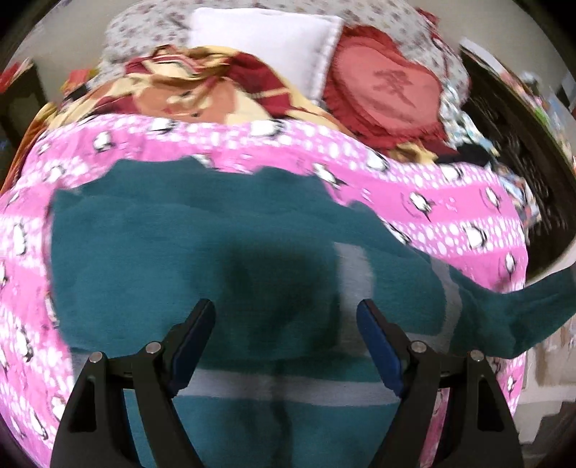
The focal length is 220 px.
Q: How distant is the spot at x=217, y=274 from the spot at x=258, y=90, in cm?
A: 41 centimeters
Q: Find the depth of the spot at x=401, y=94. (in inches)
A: 17 inches
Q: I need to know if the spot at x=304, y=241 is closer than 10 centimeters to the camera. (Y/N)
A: N
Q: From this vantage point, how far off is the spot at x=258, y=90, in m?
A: 0.38 meters
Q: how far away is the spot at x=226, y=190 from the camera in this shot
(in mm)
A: 198 millimeters
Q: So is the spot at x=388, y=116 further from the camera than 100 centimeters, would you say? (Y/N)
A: N
